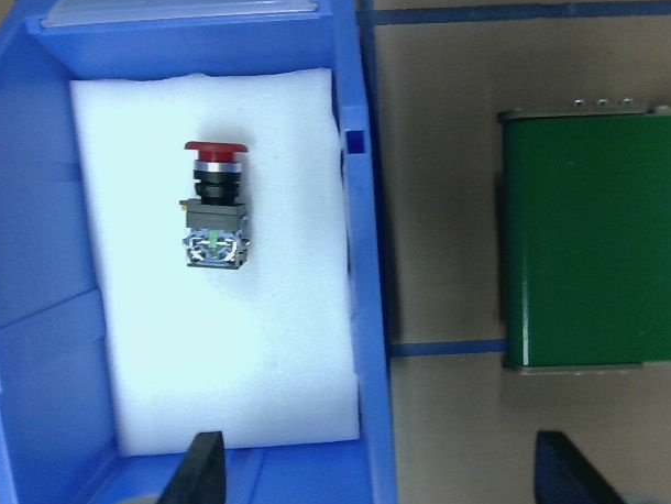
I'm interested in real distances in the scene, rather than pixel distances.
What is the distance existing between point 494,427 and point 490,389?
0.03m

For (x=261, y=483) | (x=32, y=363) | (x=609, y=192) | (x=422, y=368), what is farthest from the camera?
(x=422, y=368)

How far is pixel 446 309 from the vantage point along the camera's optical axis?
14.90 inches

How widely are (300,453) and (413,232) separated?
17.5 centimetres

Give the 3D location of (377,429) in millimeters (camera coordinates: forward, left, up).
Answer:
(245, -20, -86)

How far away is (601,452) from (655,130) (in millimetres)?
249

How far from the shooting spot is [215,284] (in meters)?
0.35

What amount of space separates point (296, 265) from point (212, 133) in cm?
10.2

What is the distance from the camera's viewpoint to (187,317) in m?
0.35

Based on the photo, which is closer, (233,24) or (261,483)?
(233,24)

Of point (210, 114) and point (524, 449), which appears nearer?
point (210, 114)

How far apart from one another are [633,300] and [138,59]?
33.9 centimetres

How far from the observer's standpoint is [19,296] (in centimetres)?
27.3

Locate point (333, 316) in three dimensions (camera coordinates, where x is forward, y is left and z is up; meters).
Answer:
(0.344, 0.001, -0.044)

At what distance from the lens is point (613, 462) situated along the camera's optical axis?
15.48 inches

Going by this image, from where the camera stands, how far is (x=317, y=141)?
334 mm

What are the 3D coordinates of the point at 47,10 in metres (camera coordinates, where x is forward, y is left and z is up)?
(0.299, 0.167, 0.140)

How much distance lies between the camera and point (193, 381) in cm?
35.4

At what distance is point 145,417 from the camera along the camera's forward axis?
14.11 inches

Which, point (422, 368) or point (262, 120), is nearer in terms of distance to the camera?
point (262, 120)

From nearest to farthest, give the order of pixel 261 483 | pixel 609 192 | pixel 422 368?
pixel 609 192
pixel 261 483
pixel 422 368

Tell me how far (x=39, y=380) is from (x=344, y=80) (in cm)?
23.0

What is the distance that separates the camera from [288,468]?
0.34 metres
